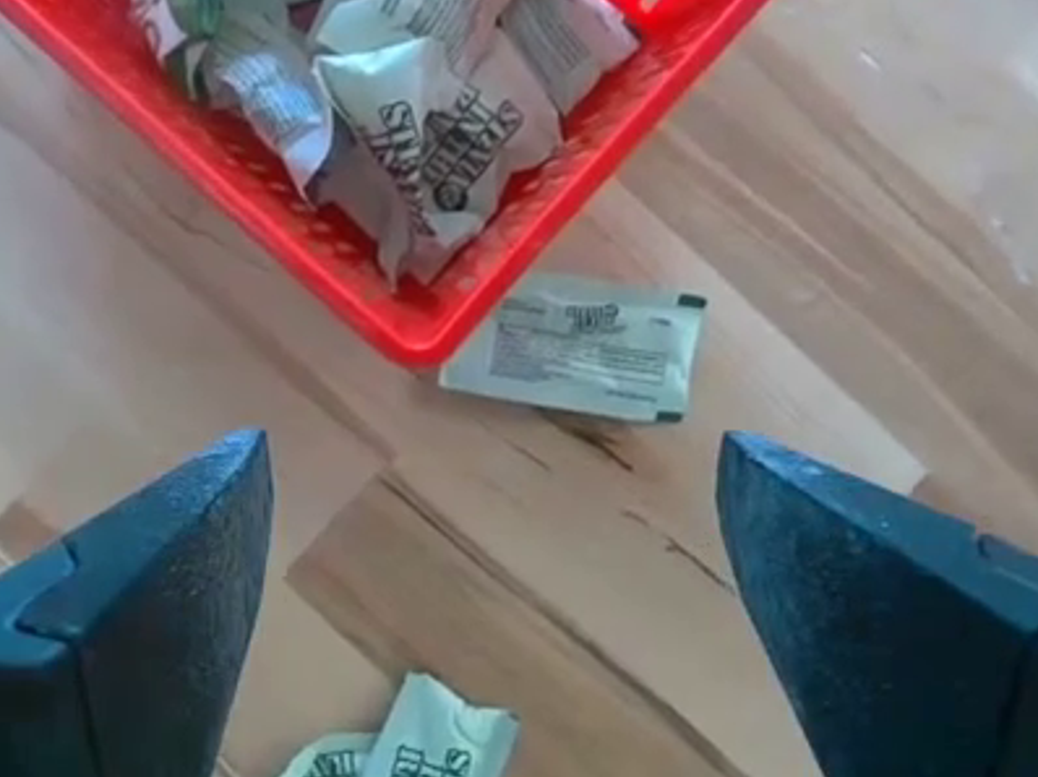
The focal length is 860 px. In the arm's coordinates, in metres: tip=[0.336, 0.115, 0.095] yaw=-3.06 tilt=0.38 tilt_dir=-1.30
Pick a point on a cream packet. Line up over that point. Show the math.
Cream packet: at (444, 744)
Spot straight below the gripper: (497, 402)
Gap right in the image ≈ -0.012 m
Gap up in the image ≈ -0.084 m
Image right, in the arm's axes = (cos(yaw), sin(yaw)) = (cos(-3.06), sin(-3.06)) = (-0.997, -0.082)
Image up, in the arm's axes = (-sin(yaw), cos(yaw)) = (0.082, -0.997)
Move = gap right · image right + gap up · image up = -0.012 · (-0.997, -0.082) + (-0.084) · (0.082, -0.997) = (0.005, 0.085) m
New position = tip + move = (0.336, 0.115) + (0.005, 0.085) = (0.341, 0.200) m
Distance to move = √(0.005² + 0.085²) = 0.085 m
Lined up to begin with (within 0.02 m)? 0.085 ≥ 0.02, so no
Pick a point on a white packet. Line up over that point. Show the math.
White packet: at (582, 345)
Spot straight below the gripper: (497, 402)
Gap right in the image ≈ 0.021 m
Gap up in the image ≈ 0.013 m
Image right, in the arm's axes = (cos(yaw), sin(yaw)) = (cos(-3.06), sin(-3.06)) = (-0.997, -0.082)
Image up, in the arm's axes = (-sin(yaw), cos(yaw)) = (0.082, -0.997)
Move = gap right · image right + gap up · image up = 0.021 · (-0.997, -0.082) + 0.013 · (0.082, -0.997) = (-0.020, -0.015) m
New position = tip + move = (0.336, 0.115) + (-0.020, -0.015) = (0.316, 0.100) m
Distance to move = √((-0.020)² + (-0.015)²) = 0.025 m
Lined up to begin with (within 0.02 m)? 0.025 ≥ 0.02, so no
